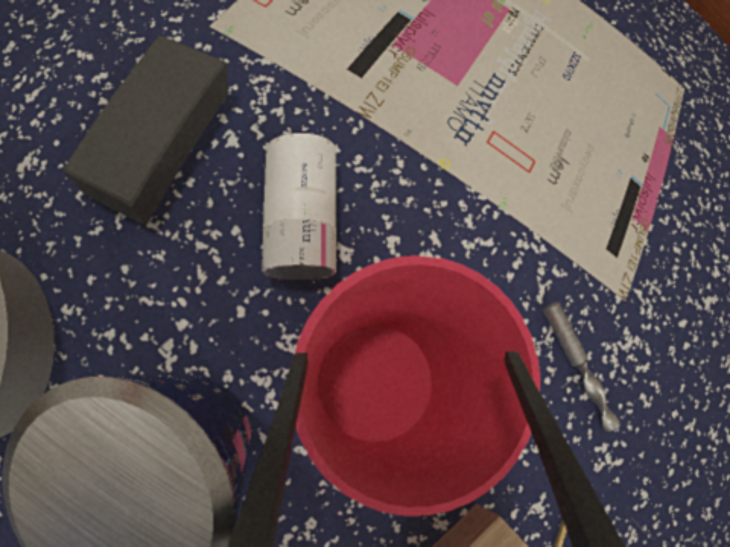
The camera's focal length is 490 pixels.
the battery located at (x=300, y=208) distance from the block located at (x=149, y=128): 8.0cm
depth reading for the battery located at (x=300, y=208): 20.6cm
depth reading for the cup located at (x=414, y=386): 22.9cm
